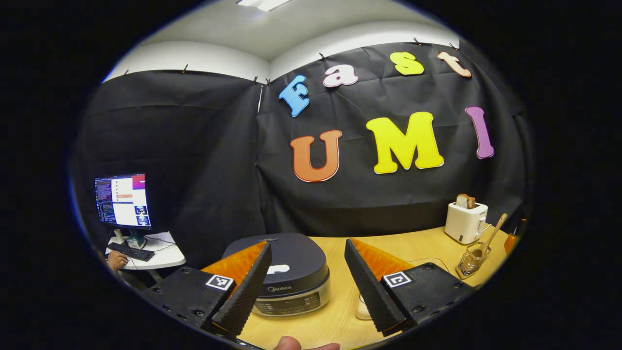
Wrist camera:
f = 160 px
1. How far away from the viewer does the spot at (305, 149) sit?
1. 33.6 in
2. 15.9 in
1. 33.6 in
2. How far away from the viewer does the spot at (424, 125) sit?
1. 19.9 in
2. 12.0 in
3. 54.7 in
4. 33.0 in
1. 19.9 in
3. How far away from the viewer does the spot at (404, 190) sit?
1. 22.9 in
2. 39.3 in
1. 22.9 in
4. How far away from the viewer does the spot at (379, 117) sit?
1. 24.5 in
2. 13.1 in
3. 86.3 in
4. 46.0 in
1. 24.5 in
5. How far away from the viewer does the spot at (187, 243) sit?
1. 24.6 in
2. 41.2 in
1. 24.6 in
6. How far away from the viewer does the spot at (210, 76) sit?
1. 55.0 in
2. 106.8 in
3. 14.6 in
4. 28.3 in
4. 28.3 in
